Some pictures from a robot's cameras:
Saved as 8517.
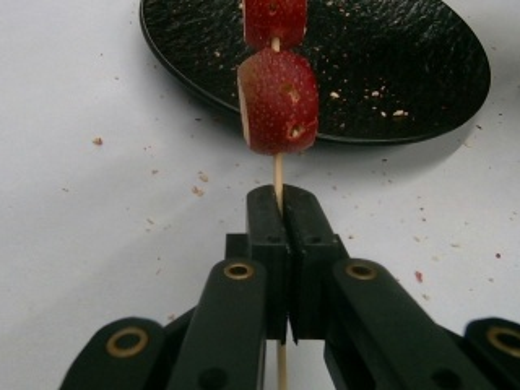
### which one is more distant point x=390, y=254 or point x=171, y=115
It's point x=171, y=115.

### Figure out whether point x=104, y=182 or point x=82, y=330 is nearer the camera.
Point x=82, y=330, by the look of it.

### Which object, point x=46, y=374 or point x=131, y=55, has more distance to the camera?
That would be point x=131, y=55.

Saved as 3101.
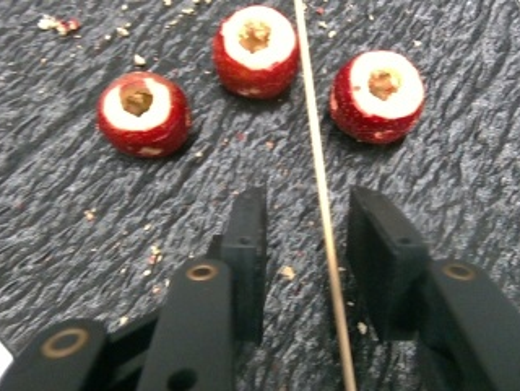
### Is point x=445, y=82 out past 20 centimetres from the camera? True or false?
false

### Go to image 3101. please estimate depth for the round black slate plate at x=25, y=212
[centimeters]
About 11.5 centimetres.

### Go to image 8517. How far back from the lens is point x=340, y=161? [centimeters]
It's roughly 18.0 centimetres from the lens.

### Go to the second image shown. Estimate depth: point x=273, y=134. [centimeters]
Roughly 13.1 centimetres.

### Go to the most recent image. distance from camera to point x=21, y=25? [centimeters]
13.1 centimetres from the camera.

